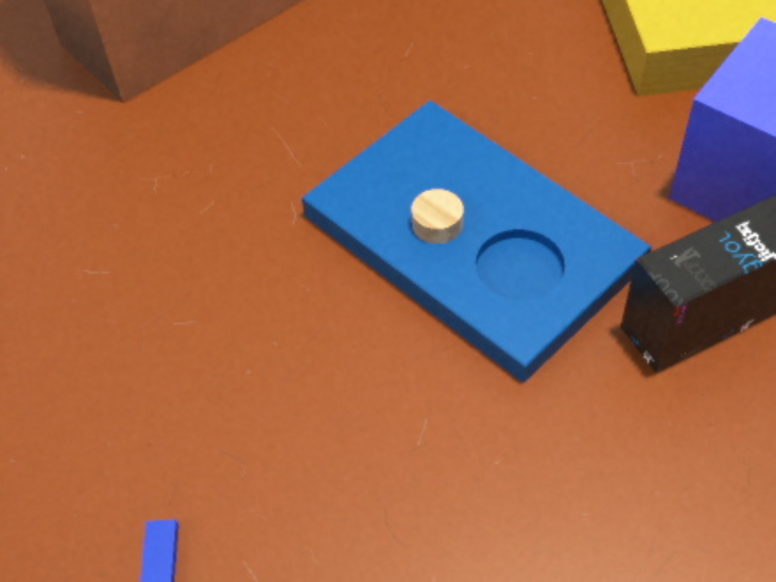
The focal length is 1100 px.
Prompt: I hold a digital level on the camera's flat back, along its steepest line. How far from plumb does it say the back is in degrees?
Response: 54

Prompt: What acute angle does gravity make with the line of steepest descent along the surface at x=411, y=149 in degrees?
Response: 90

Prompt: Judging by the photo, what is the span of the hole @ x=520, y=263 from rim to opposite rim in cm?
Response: 3

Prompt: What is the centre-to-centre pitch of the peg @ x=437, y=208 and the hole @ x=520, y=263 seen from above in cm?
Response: 3

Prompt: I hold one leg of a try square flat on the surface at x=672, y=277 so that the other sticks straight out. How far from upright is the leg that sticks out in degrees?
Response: 0

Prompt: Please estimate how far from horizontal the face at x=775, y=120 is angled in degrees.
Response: 0

